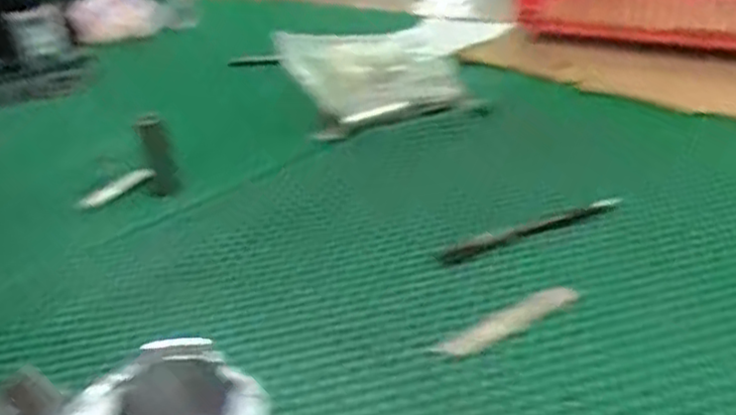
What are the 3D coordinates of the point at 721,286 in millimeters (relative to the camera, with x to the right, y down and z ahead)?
(234, 52, 479)

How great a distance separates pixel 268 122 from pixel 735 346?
1.093m

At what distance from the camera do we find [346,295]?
65.0 centimetres

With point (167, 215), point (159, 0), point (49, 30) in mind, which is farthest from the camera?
point (159, 0)

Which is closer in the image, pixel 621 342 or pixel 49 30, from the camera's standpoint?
pixel 621 342

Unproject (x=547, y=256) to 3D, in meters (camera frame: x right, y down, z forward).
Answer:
(0.130, 0.036, 0.523)

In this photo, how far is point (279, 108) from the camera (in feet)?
4.609

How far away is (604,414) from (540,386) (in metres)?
0.039

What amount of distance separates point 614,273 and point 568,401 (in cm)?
13.4

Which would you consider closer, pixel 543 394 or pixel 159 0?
pixel 543 394

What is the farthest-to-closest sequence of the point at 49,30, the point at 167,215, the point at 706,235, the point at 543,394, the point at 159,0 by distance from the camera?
the point at 159,0 > the point at 49,30 > the point at 167,215 > the point at 706,235 > the point at 543,394

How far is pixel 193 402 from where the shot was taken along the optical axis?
40.9cm

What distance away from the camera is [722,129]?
2.254 feet

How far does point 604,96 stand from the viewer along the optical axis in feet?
2.483

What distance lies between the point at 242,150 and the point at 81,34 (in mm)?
349

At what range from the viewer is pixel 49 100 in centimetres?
109.9

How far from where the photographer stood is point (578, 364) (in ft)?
1.388

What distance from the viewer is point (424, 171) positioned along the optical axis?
74.6 centimetres

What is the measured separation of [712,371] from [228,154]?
42.27 inches

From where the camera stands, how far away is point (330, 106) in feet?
2.437

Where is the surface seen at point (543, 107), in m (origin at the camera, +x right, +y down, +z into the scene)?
(0.185, -0.105, 0.762)

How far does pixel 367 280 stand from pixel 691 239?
28.2 cm
